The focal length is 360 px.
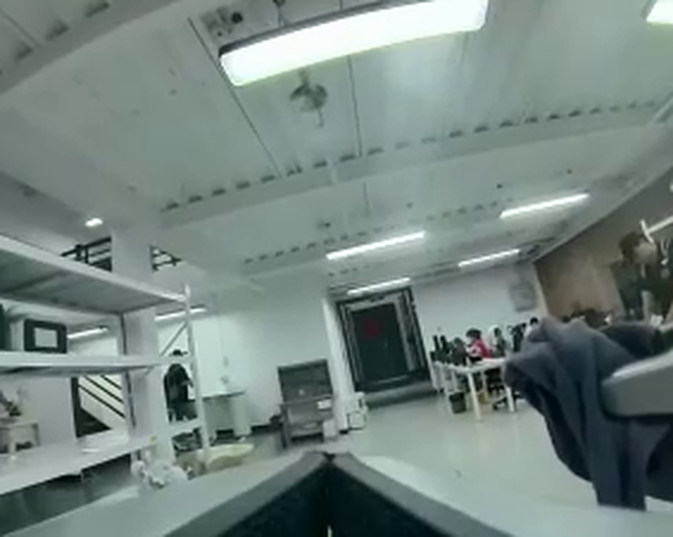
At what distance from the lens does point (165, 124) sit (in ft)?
6.965

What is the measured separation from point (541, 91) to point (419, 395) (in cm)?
472.6

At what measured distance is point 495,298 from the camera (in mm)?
5603

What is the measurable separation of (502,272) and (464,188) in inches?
88.08

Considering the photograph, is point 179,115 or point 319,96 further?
point 179,115

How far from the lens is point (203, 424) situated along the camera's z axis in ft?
7.007

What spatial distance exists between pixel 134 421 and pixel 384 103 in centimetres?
290.8

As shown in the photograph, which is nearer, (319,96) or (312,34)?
(312,34)

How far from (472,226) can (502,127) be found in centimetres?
194.6

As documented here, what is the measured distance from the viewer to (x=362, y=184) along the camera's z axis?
11.541 ft

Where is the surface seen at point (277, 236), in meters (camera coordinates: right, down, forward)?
(-0.736, -0.403, 4.400)

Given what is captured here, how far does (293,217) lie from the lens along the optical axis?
3.953 metres

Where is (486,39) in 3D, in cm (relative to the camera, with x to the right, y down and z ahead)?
(94.2, -142.5, 195.5)

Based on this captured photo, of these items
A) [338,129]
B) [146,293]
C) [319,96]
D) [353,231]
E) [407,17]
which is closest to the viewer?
[407,17]

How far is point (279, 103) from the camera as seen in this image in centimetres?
221.4

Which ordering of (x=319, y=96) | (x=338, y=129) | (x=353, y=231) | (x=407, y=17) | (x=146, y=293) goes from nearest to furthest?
(x=407, y=17), (x=319, y=96), (x=146, y=293), (x=338, y=129), (x=353, y=231)

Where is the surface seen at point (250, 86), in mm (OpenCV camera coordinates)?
(-507, -1112, 2014)

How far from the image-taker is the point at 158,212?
10.219ft

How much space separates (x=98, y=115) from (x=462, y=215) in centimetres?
427.6

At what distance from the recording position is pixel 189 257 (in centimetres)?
368.7

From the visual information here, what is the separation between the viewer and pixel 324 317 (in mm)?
5428

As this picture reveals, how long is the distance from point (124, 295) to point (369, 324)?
4363 millimetres

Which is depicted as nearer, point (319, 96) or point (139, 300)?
point (319, 96)
